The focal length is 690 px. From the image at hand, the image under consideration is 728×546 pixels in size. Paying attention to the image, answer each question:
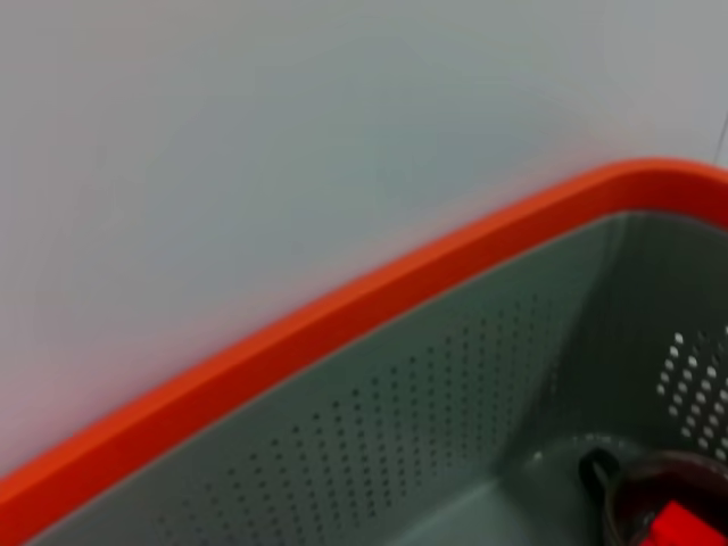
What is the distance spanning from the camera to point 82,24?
0.179 meters

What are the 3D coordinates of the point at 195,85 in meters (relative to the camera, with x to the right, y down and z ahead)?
(-0.047, -0.056, 0.204)

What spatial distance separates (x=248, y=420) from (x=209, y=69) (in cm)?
13.1

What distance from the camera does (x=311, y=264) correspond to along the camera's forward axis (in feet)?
0.866

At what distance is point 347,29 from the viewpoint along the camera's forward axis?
221mm

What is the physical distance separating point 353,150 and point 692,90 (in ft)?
0.671

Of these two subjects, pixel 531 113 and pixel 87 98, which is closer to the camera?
pixel 87 98

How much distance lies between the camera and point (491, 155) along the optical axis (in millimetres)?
289

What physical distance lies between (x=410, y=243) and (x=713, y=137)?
0.214m

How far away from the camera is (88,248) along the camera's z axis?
21.4 cm

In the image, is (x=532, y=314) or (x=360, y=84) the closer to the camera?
(x=360, y=84)

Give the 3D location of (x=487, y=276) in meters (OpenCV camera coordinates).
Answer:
(0.057, 0.000, 0.304)

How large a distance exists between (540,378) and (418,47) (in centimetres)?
21.1

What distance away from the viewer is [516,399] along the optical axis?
1.249 ft

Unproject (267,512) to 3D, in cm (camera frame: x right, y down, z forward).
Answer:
(-3.9, 10.3, 30.6)

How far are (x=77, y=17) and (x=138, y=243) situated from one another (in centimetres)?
7.1

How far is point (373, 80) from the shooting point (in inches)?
9.31

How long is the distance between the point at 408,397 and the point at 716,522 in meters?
0.182

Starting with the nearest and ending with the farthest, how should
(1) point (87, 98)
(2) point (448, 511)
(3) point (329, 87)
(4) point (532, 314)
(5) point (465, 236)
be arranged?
1. (1) point (87, 98)
2. (3) point (329, 87)
3. (5) point (465, 236)
4. (4) point (532, 314)
5. (2) point (448, 511)

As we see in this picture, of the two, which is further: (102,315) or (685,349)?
(685,349)

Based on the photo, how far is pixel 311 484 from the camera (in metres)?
0.314

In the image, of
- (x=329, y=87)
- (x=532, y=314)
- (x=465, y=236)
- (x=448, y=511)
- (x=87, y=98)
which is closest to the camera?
(x=87, y=98)

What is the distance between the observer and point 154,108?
0.661ft
